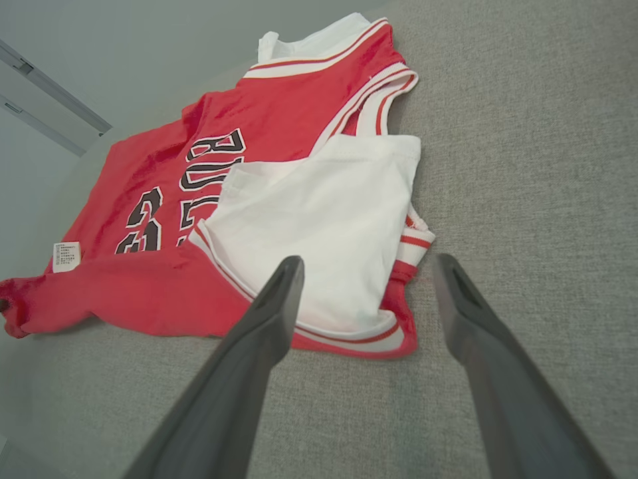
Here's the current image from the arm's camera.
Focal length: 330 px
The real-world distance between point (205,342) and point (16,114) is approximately 1072 mm.
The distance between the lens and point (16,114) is 906 mm.
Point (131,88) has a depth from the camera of 913 mm.
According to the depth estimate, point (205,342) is 215 mm from the camera.
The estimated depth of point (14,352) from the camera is 397 mm.
